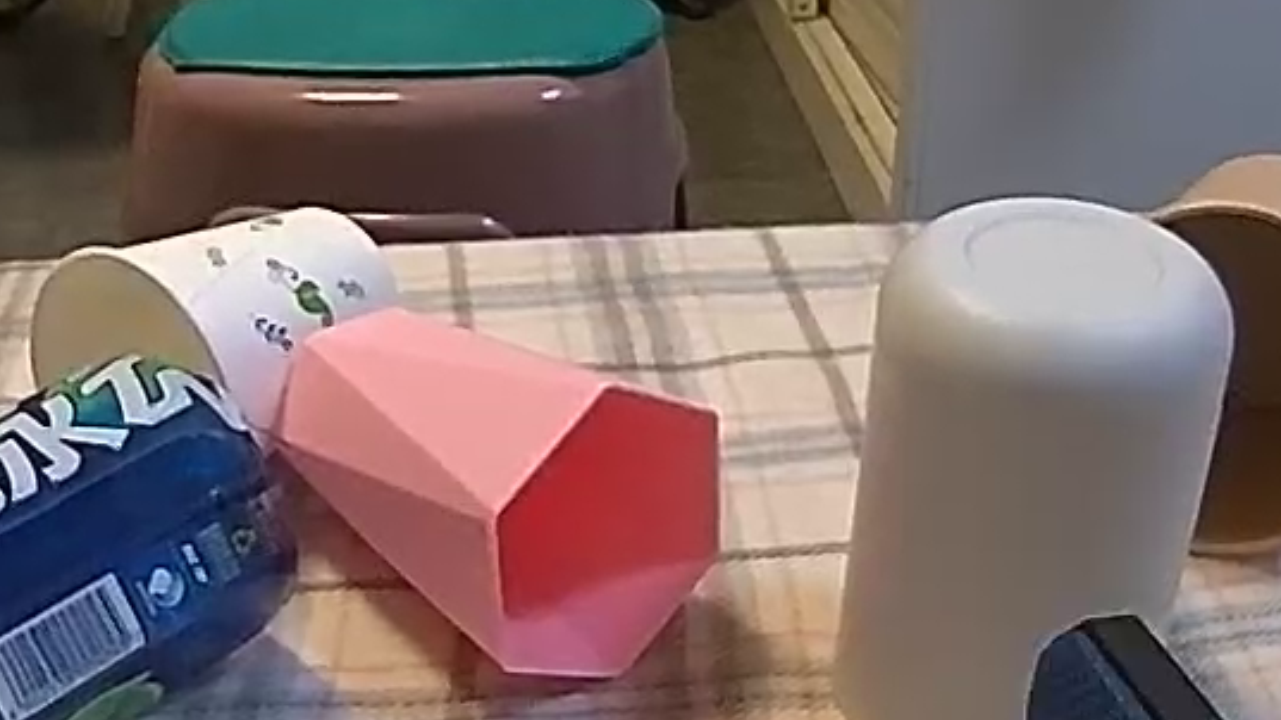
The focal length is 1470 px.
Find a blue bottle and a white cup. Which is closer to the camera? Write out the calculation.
Blue bottle: pixel (8, 592), depth ~ 25.5 cm
White cup: pixel (220, 301), depth ~ 34.9 cm
Depths: 25.5 < 34.9
Closer: blue bottle
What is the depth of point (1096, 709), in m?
0.096
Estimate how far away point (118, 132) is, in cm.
213.3
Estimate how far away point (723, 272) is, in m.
0.473
